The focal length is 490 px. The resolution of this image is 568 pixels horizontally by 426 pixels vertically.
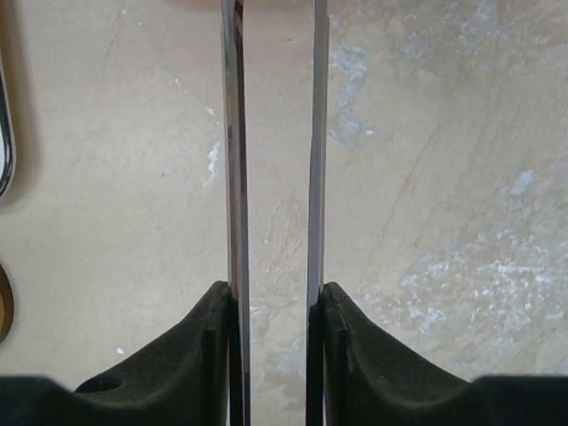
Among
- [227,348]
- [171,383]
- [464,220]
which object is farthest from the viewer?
[464,220]

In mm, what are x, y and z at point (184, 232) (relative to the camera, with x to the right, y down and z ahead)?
(-67, 14, 329)

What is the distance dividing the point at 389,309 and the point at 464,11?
0.594 feet

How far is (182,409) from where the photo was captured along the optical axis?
0.06m

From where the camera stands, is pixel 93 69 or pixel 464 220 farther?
pixel 93 69

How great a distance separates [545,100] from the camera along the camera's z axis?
0.27m

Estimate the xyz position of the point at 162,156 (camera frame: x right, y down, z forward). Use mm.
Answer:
(-80, -37, 320)

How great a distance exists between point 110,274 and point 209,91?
148 millimetres

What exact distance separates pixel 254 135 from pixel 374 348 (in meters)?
0.23

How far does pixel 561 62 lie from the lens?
10.59 inches

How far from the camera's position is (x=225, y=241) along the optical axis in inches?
12.77

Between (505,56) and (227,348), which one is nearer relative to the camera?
(227,348)

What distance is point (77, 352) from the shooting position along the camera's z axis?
0.36 m

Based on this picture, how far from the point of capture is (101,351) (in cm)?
35.9

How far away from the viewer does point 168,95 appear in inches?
12.29

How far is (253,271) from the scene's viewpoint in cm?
32.5

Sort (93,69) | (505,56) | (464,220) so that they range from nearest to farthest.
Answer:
(505,56) < (464,220) < (93,69)

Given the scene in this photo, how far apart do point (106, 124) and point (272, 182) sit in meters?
0.12

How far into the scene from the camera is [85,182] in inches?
13.16

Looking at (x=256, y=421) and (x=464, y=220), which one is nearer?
(x=464, y=220)

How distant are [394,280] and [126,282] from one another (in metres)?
0.19

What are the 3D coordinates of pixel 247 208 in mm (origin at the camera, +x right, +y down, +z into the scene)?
(-24, -3, 317)

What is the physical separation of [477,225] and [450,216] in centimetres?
1.7
